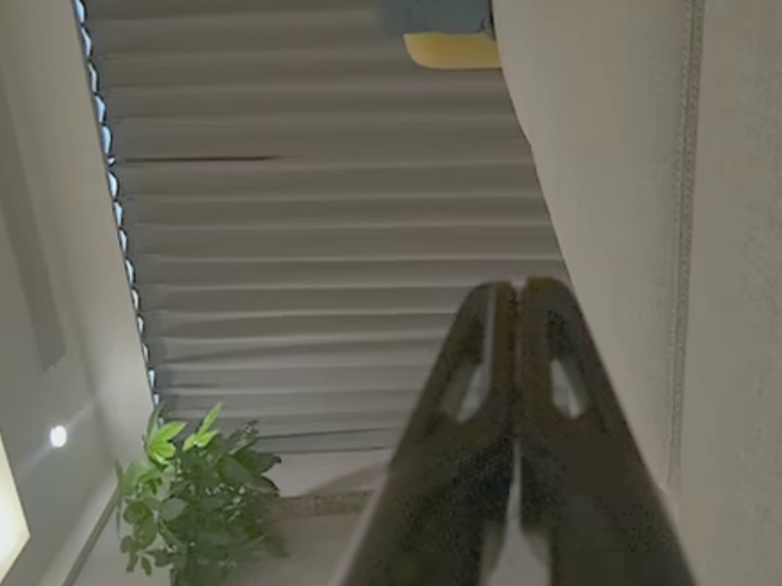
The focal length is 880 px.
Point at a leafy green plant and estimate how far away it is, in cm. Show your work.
Location: (200, 504)
Endpoints: (116, 521), (279, 507)
Span in pixels = √((279 − 116)² + (521 − 507)²) = 164 px
Real span ≈ 64.7 cm
Distance = focal length × real span / span in pixels = 880 × 64.7 / 164 = 347.2 cm
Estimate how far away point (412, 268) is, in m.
4.21
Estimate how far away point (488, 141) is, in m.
4.01
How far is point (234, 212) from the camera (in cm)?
407.2
